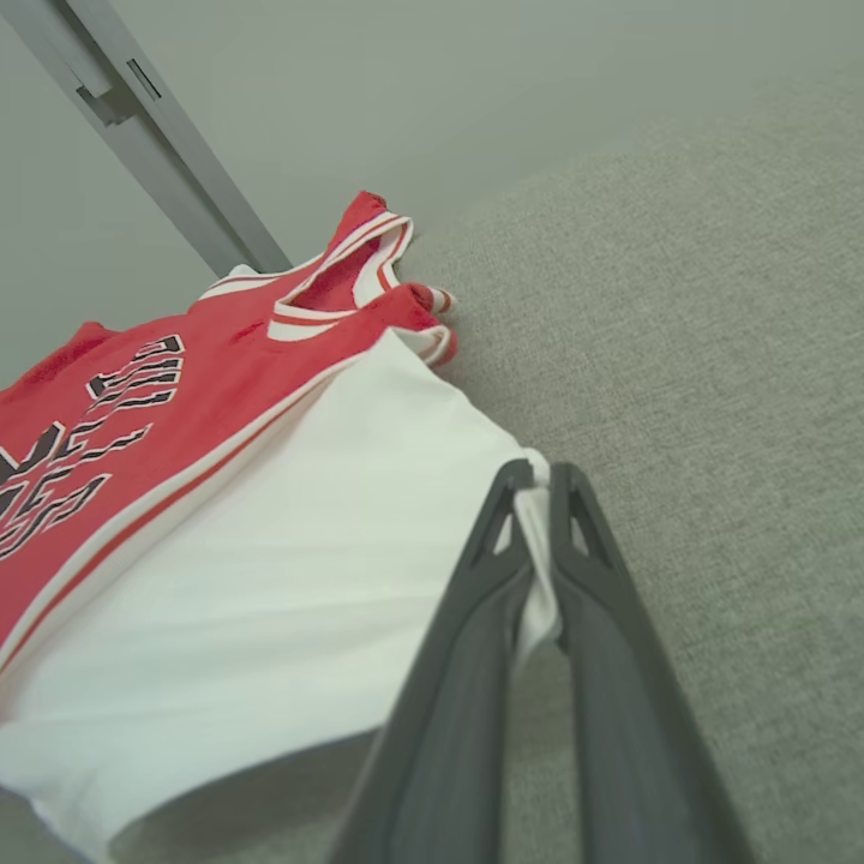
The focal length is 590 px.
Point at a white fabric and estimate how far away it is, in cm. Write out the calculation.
Location: (234, 658)
Edges: (50, 826), (493, 424)
Apparent size = √((493 − 50)² + (826 − 424)²) = 598 px
Physical size ≈ 13.0 cm
Depth = focal length × physical size ÷ apparent size = 590 × 13.0 ÷ 598 = 12.8 cm
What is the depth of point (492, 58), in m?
0.55
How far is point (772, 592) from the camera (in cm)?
12.1
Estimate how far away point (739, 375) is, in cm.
16.3
